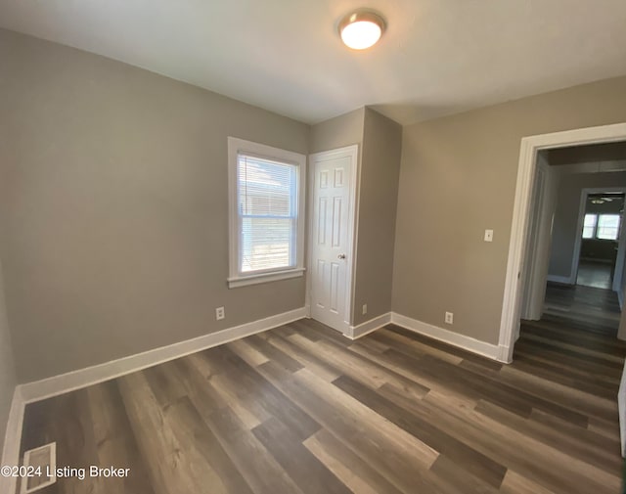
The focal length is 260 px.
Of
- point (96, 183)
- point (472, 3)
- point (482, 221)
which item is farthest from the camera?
point (482, 221)

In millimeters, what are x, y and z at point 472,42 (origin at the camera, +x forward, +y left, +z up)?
(1681, -1048, 1340)

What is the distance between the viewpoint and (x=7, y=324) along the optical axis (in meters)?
1.75

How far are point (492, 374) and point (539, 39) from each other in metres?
2.63

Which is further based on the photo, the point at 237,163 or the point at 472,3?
the point at 237,163

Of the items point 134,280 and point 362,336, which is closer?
point 134,280

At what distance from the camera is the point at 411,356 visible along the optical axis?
2662mm

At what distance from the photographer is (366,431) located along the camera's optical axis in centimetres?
171

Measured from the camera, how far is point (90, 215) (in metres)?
2.02

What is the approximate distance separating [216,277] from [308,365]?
131cm

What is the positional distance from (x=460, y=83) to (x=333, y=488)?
3029 millimetres

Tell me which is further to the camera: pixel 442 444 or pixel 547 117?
pixel 547 117

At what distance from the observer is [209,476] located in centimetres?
138

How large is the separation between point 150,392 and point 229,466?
996 millimetres

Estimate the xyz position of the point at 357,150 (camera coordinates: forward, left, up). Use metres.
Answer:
(2.85, -0.49, 1.07)

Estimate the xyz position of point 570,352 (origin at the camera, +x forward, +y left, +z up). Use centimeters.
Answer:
(284, -285, -117)

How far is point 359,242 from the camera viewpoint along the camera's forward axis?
2.96 meters

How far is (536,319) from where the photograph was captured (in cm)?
381

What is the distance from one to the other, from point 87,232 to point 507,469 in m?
3.25

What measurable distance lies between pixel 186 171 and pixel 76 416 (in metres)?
2.04

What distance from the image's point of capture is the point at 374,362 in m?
2.54

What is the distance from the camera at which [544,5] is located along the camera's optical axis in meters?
1.37

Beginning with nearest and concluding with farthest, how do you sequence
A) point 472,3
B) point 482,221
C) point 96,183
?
1. point 472,3
2. point 96,183
3. point 482,221
